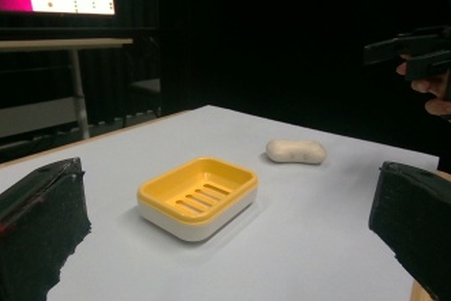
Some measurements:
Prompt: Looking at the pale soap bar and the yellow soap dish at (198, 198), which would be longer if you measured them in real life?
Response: The yellow soap dish.

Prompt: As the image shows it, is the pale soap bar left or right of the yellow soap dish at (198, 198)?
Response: Right.

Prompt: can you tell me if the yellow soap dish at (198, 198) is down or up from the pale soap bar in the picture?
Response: Down.

